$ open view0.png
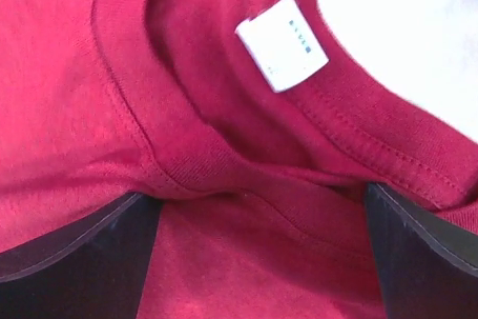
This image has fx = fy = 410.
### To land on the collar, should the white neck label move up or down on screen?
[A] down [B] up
[A] down

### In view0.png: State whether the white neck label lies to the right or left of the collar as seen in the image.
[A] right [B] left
[A] right

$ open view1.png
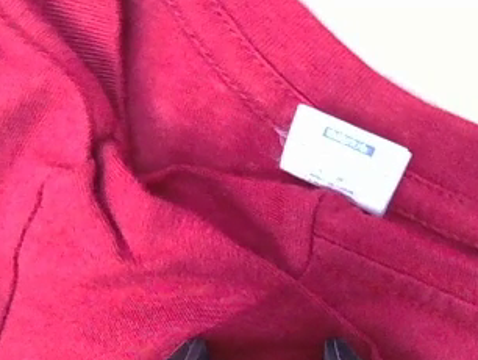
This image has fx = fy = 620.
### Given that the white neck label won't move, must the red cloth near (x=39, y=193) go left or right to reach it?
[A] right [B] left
[A] right

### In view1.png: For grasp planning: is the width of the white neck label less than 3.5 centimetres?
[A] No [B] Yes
[B] Yes

